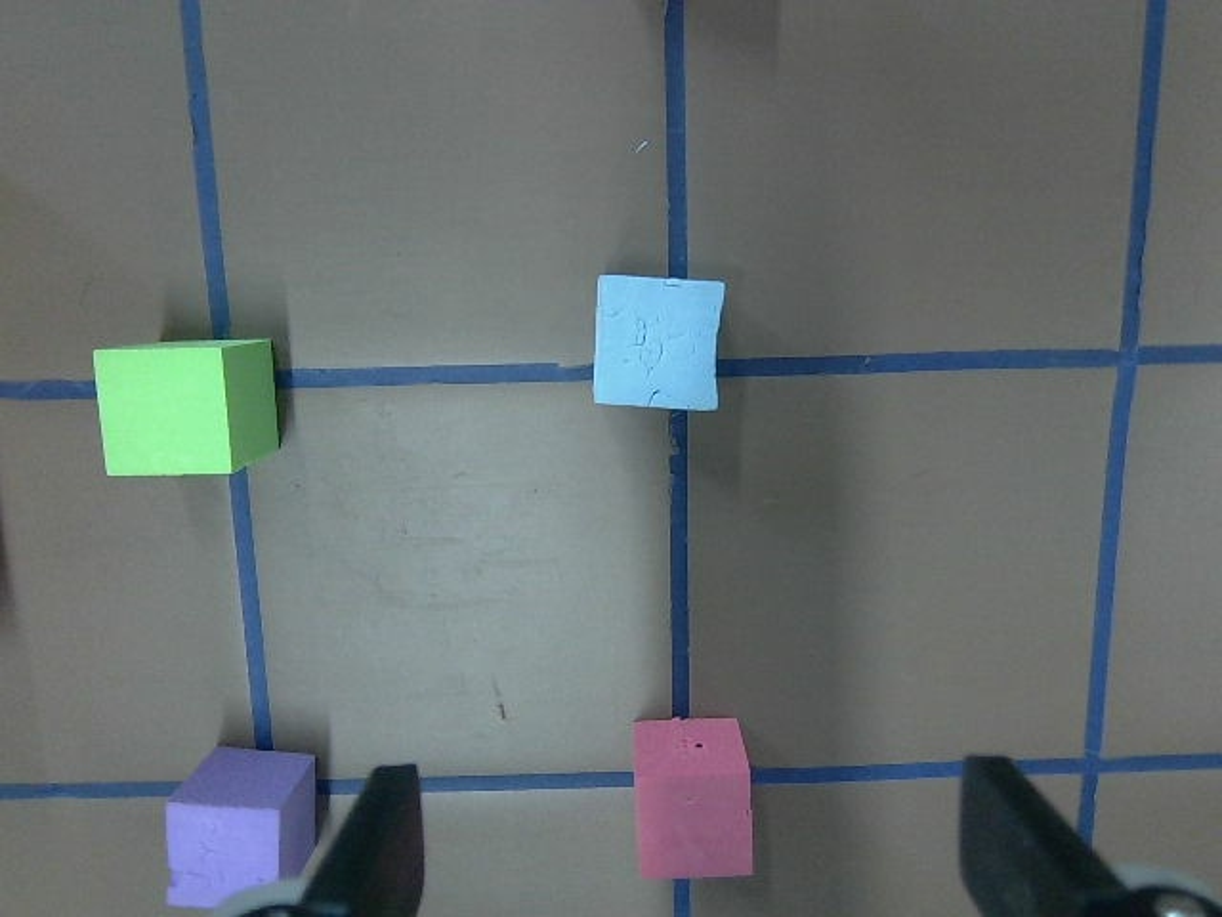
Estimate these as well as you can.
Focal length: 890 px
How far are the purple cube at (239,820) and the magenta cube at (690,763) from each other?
I get 0.236 metres.
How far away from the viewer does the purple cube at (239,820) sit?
Maybe 0.459 metres.
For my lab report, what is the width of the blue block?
My estimate is 0.055 metres.
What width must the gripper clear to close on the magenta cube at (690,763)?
Something like 0.058 metres.
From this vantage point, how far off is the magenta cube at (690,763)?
I'd say 0.468 metres.
